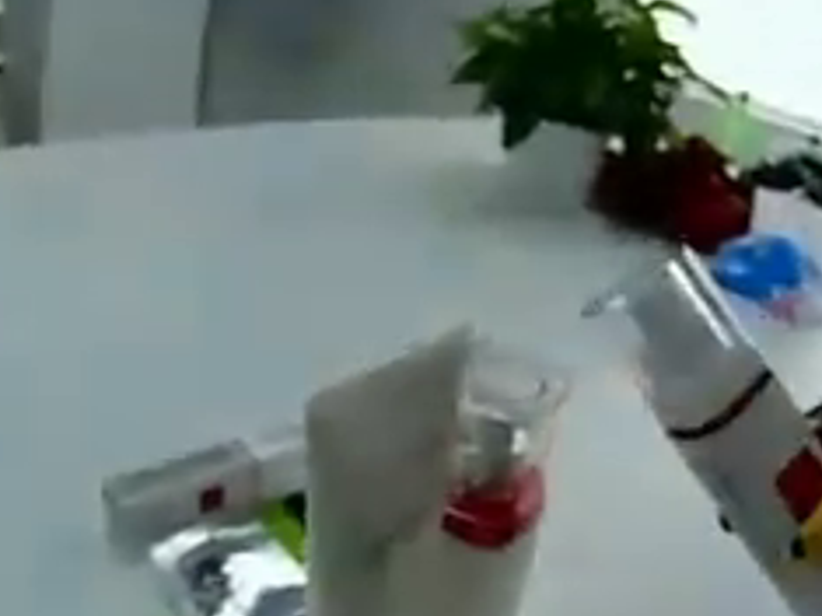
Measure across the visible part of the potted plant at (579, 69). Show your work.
Physical size ~ 28.6 cm
Edges: (518, 3), (651, 148)
Size in pixels = sqrt((651 - 518)**2 + (148 - 3)**2) = 197 px
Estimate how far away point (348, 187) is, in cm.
99.1
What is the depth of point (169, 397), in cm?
45.3
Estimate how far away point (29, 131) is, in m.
2.264
